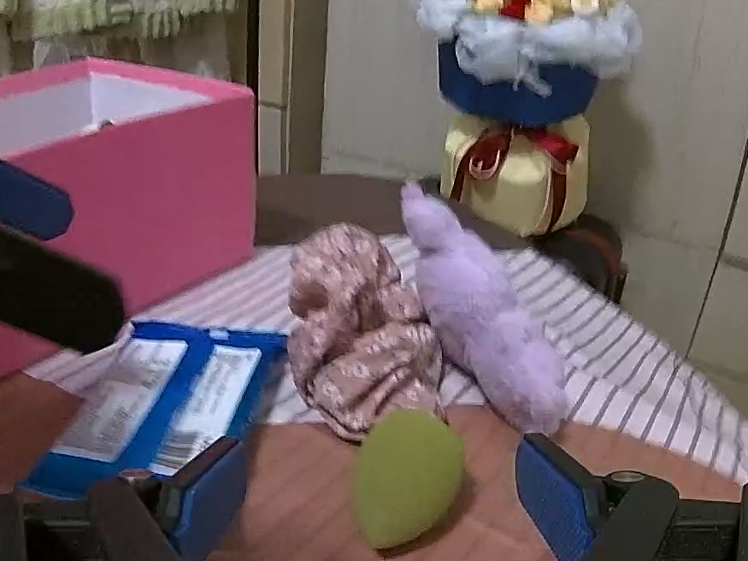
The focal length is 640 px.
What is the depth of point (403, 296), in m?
0.28
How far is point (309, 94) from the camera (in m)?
1.29
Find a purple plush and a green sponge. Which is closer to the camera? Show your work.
Purple plush: pixel (491, 335), depth: about 26.8 cm
Green sponge: pixel (410, 467), depth: about 21.8 cm
Depths: 21.8 < 26.8
Closer to the camera: green sponge
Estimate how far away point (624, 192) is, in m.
0.90
